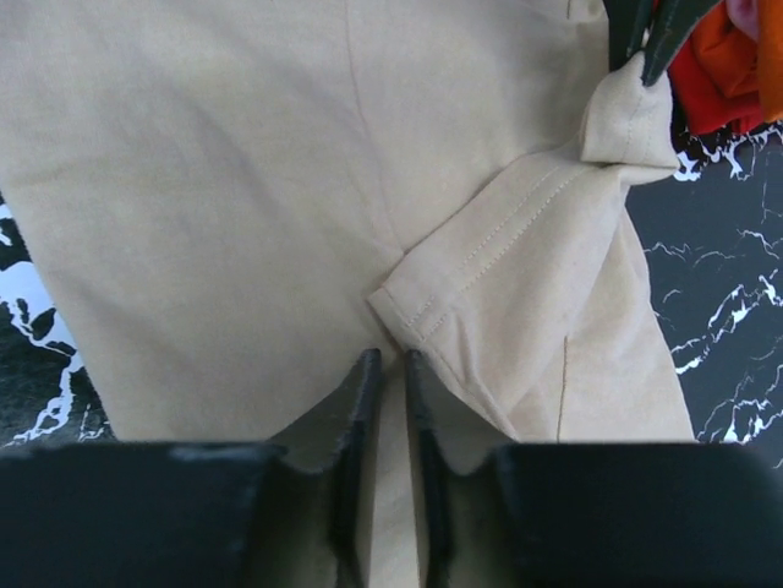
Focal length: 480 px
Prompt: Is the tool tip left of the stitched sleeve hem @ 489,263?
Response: Yep

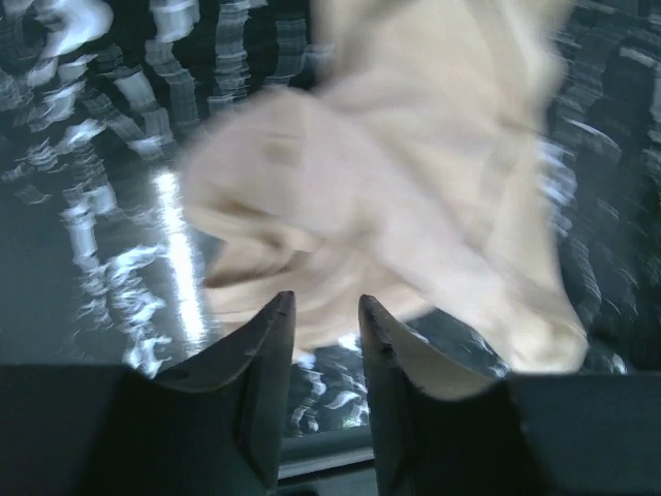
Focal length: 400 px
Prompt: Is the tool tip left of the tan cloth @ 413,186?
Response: Yep

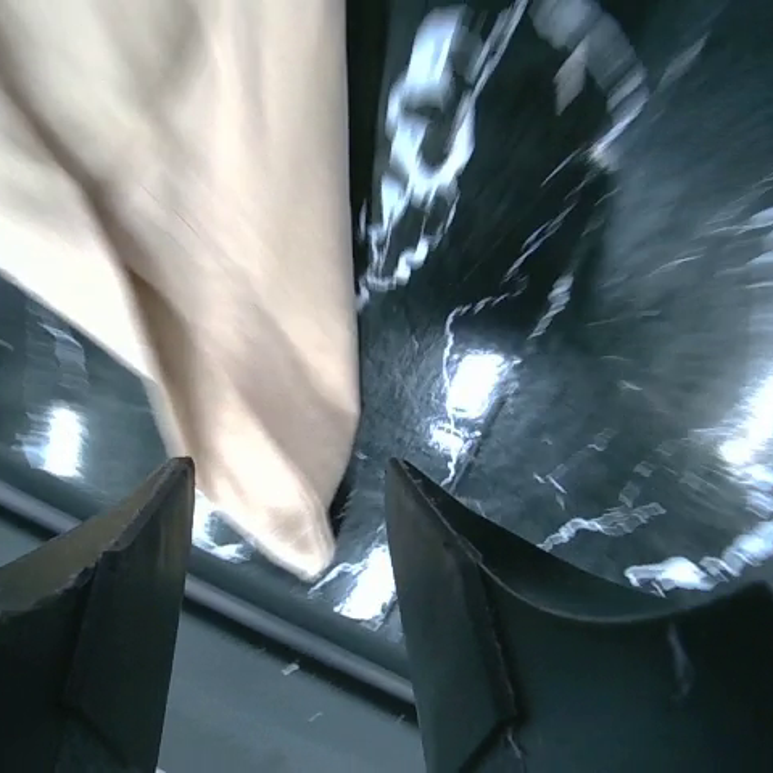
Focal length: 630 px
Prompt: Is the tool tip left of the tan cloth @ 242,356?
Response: Nope

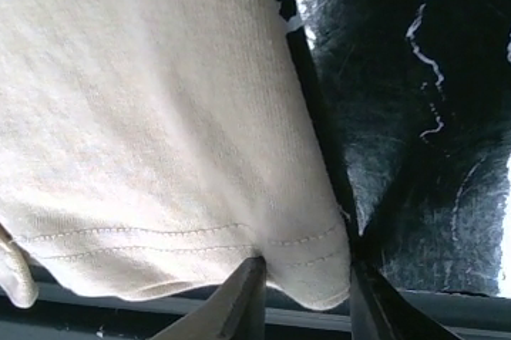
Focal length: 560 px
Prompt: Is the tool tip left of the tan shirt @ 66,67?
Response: Nope

